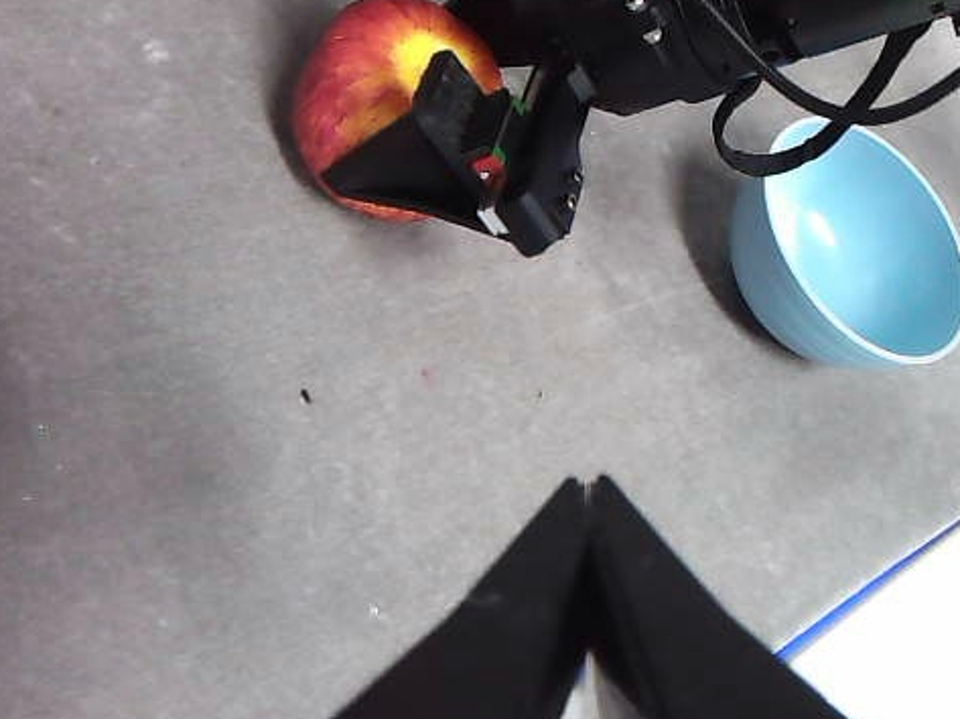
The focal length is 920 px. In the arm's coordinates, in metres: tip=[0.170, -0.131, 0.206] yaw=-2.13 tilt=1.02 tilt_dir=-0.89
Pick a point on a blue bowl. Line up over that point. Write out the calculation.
Blue bowl: pixel (849, 246)
Where the gripper would land: (284, 714)
Gap right in the picture ≈ 0.242 m
Gap up in the picture ≈ 0.231 m
Picture right, in the arm's axes = (cos(yaw), sin(yaw)) = (cos(-2.13), sin(-2.13)) = (-0.531, -0.848)
Picture up, in the arm's axes = (-sin(yaw), cos(yaw)) = (0.848, -0.531)
Move = gap right × picture right + gap up × picture up = 0.242 × (-0.531, -0.848) + 0.231 × (0.848, -0.531) = (0.067, -0.328) m
Target = tip + move = (0.170, -0.131) + (0.067, -0.328) = (0.237, -0.459) m
Length of the move = √(0.067² + (-0.328)²) = 0.335 m
Lined up already (within 0.02 m)? 0.335 ≥ 0.02, so no
